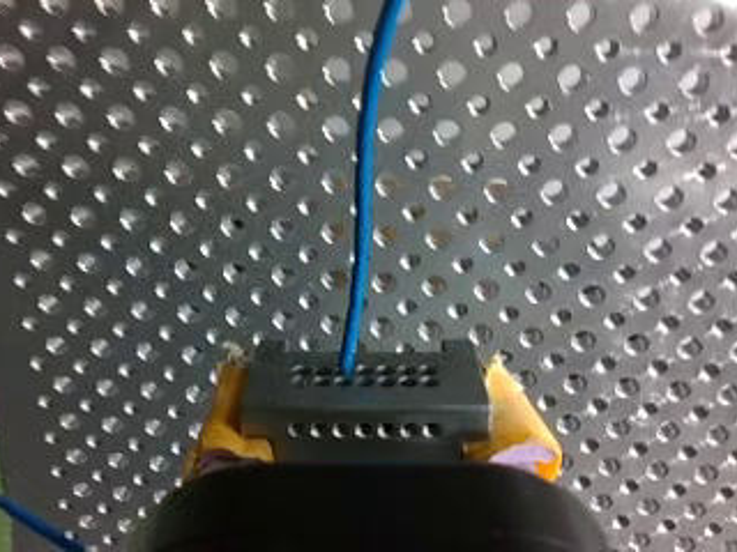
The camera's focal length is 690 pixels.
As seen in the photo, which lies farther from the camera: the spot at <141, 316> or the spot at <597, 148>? The spot at <141, 316>.
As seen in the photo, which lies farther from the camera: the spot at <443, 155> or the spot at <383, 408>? The spot at <443, 155>.
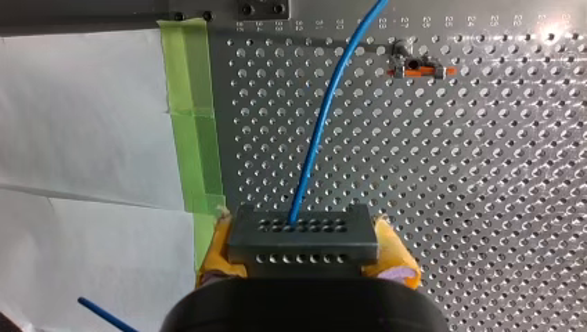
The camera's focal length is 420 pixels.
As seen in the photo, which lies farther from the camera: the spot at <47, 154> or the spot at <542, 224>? The spot at <47, 154>.
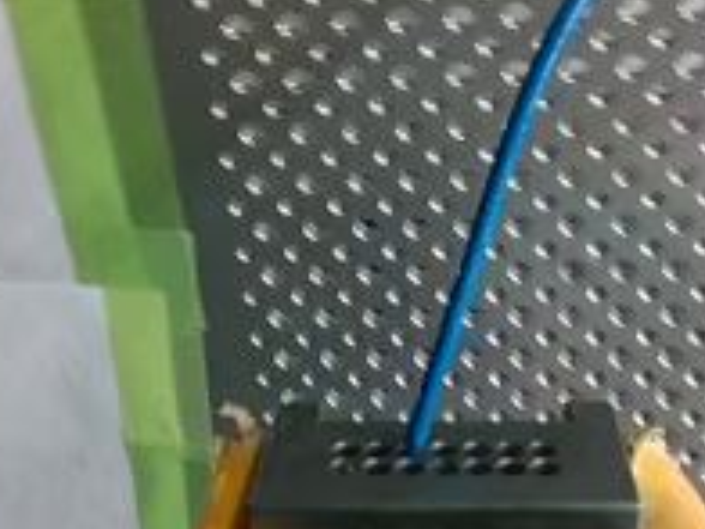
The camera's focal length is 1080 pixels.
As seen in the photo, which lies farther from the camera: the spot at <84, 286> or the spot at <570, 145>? The spot at <84, 286>.
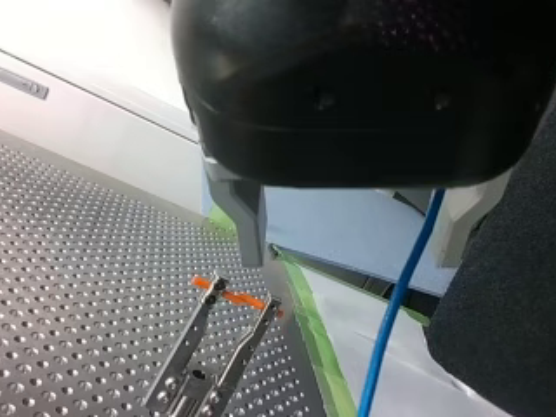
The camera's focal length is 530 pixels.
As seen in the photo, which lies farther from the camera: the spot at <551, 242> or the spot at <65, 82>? The spot at <65, 82>.
